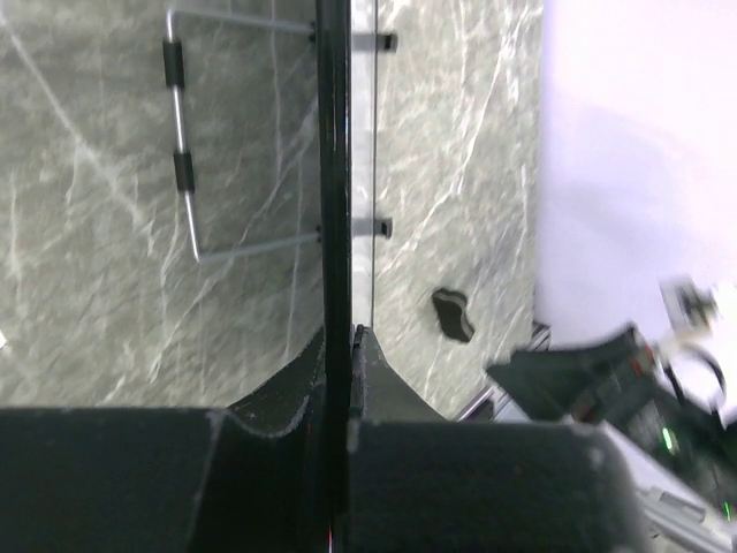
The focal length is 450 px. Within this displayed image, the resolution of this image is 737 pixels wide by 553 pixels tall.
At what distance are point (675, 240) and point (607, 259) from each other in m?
0.09

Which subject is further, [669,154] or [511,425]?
[669,154]

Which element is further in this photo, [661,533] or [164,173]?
[661,533]

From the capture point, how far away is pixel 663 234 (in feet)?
1.92

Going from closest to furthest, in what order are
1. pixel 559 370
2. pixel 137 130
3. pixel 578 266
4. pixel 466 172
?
pixel 137 130 < pixel 559 370 < pixel 466 172 < pixel 578 266

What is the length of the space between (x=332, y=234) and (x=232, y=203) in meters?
0.25

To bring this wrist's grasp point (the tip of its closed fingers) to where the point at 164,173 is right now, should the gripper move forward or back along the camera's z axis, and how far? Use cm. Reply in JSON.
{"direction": "forward", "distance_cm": 12.9}

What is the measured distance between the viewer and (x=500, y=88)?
0.50 meters

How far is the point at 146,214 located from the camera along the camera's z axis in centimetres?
27.8

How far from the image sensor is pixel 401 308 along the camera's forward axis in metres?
0.48

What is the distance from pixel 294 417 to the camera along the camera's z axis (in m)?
0.07

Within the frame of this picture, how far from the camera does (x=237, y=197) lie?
1.041 feet

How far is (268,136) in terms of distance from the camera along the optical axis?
0.32 meters

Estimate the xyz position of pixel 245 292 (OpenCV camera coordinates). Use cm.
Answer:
(-9.2, 1.0, 34.2)

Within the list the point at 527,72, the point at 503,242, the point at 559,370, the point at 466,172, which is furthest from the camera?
the point at 503,242

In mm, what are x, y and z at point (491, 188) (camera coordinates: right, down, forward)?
(151, -110, 545)

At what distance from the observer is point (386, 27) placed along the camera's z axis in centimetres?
36.9

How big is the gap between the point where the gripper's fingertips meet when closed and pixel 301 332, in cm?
24.9

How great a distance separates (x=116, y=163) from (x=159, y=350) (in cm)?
12.6

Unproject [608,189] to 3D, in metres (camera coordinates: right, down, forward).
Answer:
(0.330, -0.123, 0.611)

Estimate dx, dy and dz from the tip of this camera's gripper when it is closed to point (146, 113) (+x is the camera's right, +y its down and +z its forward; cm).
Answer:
(-12.3, -11.5, 11.3)

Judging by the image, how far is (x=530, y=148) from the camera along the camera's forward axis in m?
0.58

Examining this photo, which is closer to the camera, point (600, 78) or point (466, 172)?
point (466, 172)

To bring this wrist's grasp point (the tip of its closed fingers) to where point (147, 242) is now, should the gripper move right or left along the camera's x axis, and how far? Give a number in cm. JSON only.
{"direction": "left", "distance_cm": 13.2}

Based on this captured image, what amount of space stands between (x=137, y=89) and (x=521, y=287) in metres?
0.56

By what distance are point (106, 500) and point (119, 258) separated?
280 millimetres

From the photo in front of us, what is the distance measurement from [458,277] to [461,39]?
0.26 meters
